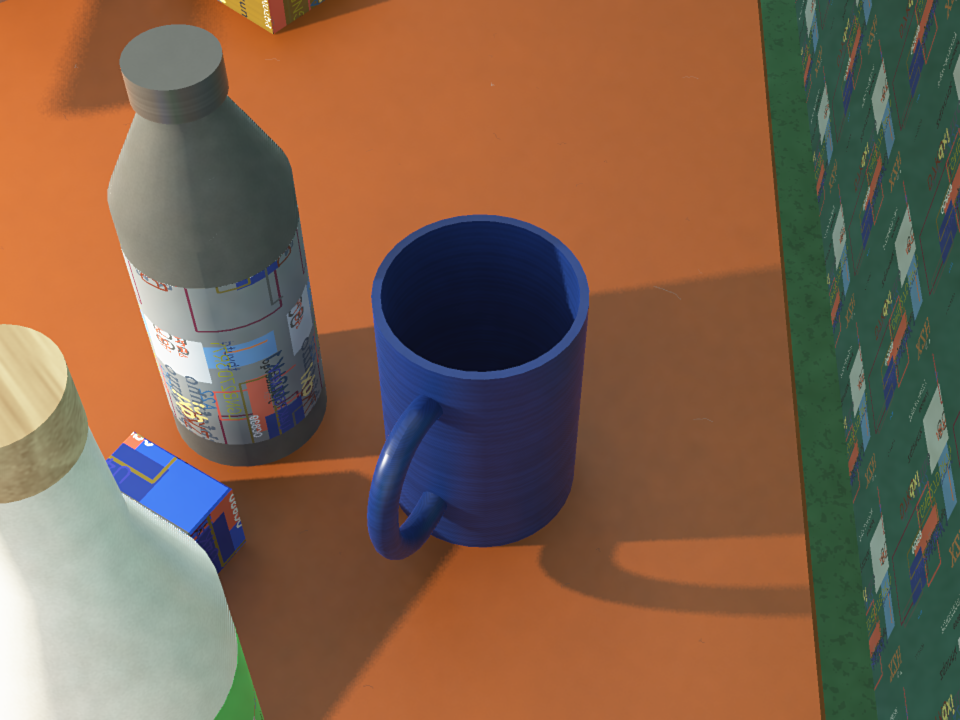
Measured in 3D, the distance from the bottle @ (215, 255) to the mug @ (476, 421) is 3.8 inches.
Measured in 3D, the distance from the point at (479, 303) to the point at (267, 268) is 3.3 inches.
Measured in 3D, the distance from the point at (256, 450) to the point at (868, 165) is 42.2 inches.
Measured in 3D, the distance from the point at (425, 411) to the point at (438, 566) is 3.4 inches.
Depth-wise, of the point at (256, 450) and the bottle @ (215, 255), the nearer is the bottle @ (215, 255).
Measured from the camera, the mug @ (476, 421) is 17.1 inches away.
